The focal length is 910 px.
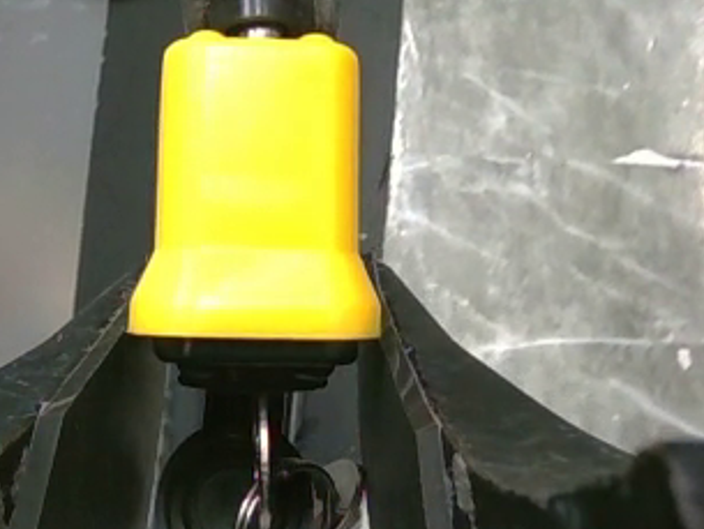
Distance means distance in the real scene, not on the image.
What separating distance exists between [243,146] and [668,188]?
0.342 meters

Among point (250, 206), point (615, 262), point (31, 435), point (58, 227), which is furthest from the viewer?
point (58, 227)

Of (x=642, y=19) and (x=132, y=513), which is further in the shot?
(x=642, y=19)

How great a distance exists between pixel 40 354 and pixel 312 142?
39 mm

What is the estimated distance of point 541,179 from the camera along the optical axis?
16.48 inches

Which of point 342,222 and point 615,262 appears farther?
point 615,262

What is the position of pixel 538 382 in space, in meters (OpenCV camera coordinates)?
(0.081, 0.051, 0.412)

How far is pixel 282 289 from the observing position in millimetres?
99

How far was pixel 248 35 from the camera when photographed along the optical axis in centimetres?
10.5

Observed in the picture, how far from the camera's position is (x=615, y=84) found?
1.361 feet

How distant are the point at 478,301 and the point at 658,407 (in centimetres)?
8.7

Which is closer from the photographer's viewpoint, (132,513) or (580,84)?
(132,513)

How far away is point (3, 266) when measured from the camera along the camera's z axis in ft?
1.543

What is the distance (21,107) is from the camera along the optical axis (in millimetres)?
476

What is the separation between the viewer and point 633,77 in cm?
41.3

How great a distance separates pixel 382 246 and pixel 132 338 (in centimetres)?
32.2

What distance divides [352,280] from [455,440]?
0.026m

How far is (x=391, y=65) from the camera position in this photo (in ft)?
1.441

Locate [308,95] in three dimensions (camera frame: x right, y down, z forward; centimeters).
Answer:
(-0.5, -1.9, 10.1)

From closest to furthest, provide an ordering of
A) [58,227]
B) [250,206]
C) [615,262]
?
[250,206], [615,262], [58,227]

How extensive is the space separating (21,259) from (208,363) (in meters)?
0.394

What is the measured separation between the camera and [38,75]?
1.559 ft

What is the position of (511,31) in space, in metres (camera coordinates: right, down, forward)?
(0.075, -0.111, 0.427)
